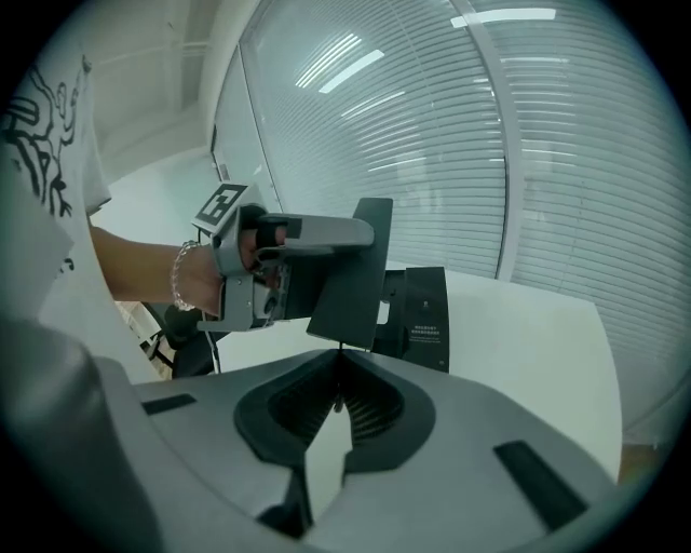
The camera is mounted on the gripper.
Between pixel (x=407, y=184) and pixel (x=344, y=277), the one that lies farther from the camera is pixel (x=407, y=184).
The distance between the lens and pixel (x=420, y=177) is 15.1 in.
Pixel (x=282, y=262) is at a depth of 6.1 in.
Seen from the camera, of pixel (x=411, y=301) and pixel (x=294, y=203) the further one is pixel (x=294, y=203).
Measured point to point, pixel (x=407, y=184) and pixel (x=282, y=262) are 17.0 in apart.
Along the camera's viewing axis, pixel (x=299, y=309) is 6.8 in out.
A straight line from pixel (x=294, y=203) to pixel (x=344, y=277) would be 34.0 in long.
